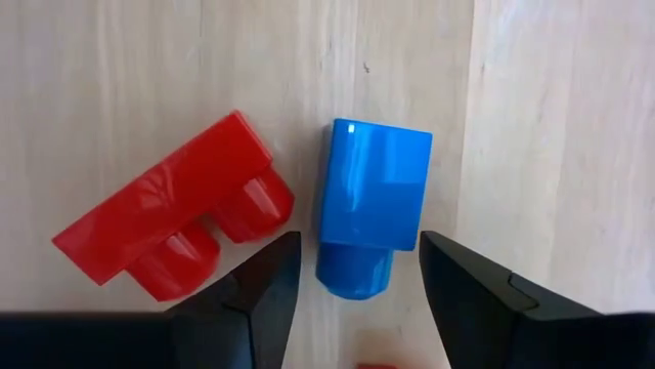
**A hand sweeping in sideways from the left side of the frame would come level with which one first, the red two-stud block @ (141, 236) or the blue block @ (379, 163)?
A. the red two-stud block B. the blue block**
A.

**If the red two-stud block @ (141, 236) were exchanged with the blue block @ (379, 163), would the red two-stud block @ (141, 236) have to travel leftward in the camera's view?
A. no B. yes**
A.

**Looking from the bottom of the picture upward, is the red two-stud block @ (141, 236) seen earlier than the blue block @ (379, 163)?
A. no B. yes**
B.

